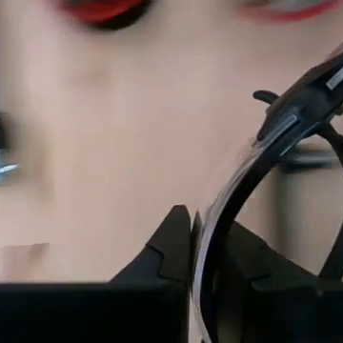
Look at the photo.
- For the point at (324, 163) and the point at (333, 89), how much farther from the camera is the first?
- approximately 9.3 centimetres
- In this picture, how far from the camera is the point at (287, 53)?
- approximately 17.1 centimetres
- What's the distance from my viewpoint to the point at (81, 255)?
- approximately 17.9 centimetres
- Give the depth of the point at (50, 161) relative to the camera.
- approximately 18.7 centimetres
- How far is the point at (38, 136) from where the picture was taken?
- approximately 19.0 centimetres
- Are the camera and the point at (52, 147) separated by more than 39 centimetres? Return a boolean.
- false
